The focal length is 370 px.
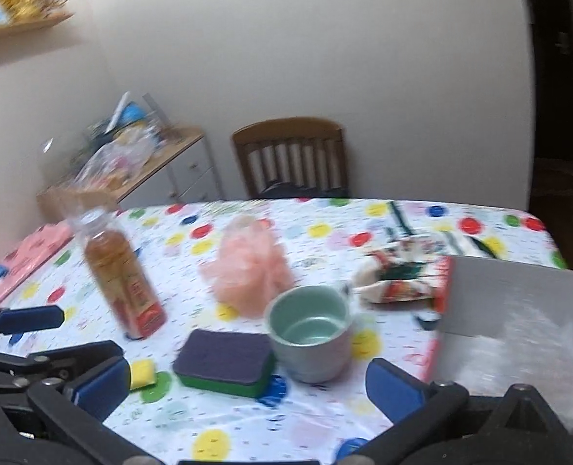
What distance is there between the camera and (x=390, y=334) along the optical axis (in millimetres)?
385

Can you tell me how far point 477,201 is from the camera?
1.237 metres

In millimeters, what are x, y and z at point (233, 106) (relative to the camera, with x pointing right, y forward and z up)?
(-187, 1289, 475)

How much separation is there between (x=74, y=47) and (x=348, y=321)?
138.8 centimetres

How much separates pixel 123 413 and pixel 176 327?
14.3 cm

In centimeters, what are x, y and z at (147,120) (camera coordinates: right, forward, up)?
(-50.7, 124.6, 43.1)

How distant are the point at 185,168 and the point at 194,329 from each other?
2.932 feet

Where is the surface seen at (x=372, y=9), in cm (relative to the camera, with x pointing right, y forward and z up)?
(29.3, 99.9, 73.2)

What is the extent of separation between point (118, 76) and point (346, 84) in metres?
0.908

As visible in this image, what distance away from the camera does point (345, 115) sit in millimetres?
1217

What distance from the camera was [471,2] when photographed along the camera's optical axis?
0.889 m

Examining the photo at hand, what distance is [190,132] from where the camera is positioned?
1353 mm

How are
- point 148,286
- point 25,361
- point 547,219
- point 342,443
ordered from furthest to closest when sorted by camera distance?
point 547,219 > point 148,286 > point 342,443 > point 25,361

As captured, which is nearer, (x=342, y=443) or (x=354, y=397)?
(x=342, y=443)

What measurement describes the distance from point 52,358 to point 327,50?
1207 mm

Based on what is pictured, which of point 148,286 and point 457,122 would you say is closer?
point 148,286

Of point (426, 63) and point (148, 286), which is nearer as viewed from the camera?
point (148, 286)

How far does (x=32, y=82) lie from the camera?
0.917 metres

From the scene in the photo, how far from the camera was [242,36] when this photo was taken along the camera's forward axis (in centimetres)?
114.3

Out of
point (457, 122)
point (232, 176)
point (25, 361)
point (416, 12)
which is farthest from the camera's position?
point (232, 176)

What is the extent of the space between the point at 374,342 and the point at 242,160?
1086 mm

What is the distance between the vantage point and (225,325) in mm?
444

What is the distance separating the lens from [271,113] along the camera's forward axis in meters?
1.275
